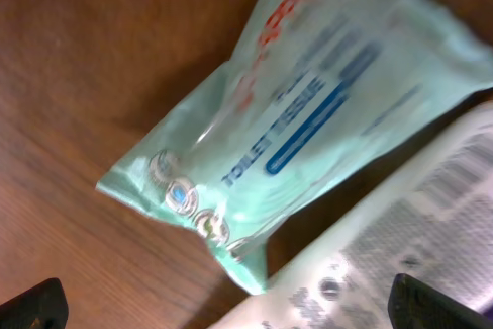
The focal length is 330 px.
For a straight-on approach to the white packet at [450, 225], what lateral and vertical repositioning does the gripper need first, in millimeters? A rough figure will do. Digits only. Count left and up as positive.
(-70, 14)
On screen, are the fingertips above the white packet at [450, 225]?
no
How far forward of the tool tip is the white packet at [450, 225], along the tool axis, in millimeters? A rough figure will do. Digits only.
15
